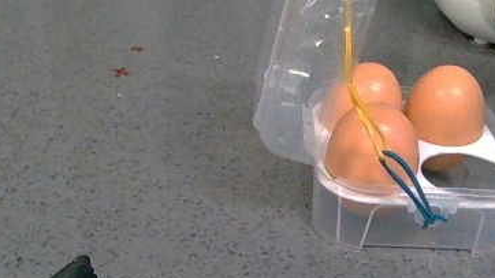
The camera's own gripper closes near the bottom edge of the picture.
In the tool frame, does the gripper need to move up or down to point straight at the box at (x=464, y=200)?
Down
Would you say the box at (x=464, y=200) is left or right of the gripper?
Right
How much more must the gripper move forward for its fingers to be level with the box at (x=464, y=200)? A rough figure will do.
Around 12 centimetres
